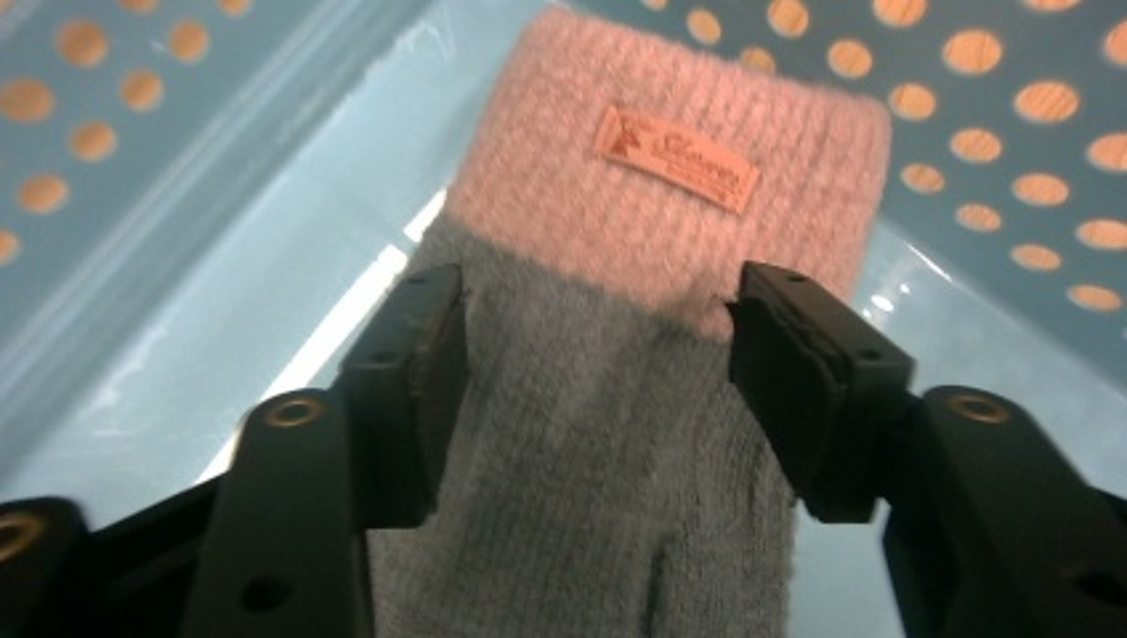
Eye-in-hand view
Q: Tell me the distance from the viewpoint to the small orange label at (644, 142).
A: 12.7 cm
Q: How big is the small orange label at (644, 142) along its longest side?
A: 3.6 cm
